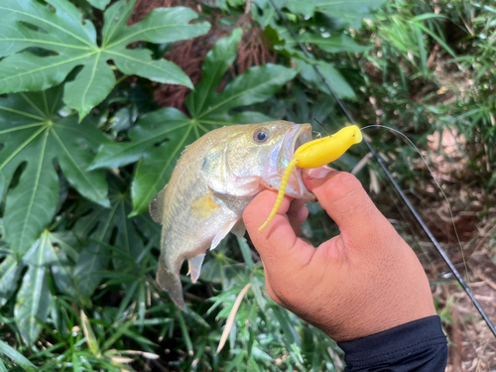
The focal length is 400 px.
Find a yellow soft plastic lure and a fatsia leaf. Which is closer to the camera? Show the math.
Yellow soft plastic lure: at (317, 157), depth ≈ 25.5 cm
Fatsia leaf: at (186, 130), depth ≈ 45.2 cm
Depths: 25.5 < 45.2
Closer: yellow soft plastic lure
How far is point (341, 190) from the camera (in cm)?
27.0
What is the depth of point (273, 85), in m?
0.44
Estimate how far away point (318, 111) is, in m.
0.59
